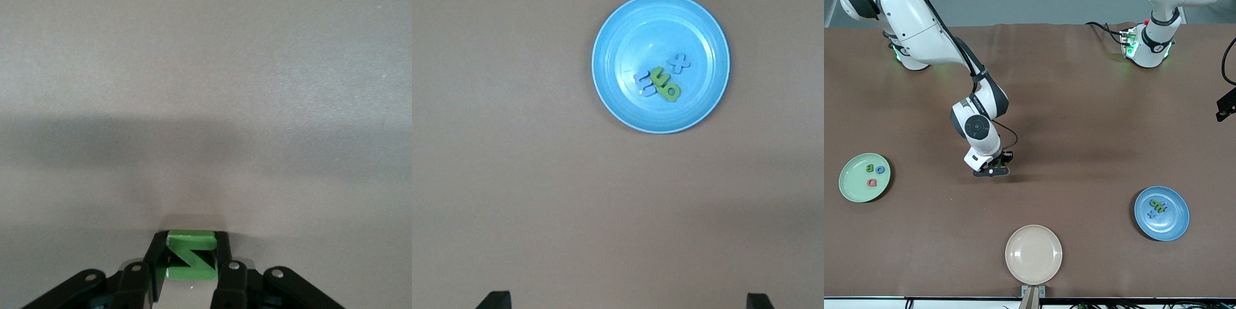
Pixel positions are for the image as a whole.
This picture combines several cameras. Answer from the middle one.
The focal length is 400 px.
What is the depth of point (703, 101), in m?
0.589
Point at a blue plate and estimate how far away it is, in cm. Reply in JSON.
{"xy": [631, 103], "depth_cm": 59.8}
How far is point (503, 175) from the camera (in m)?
0.623
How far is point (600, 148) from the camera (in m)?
0.615
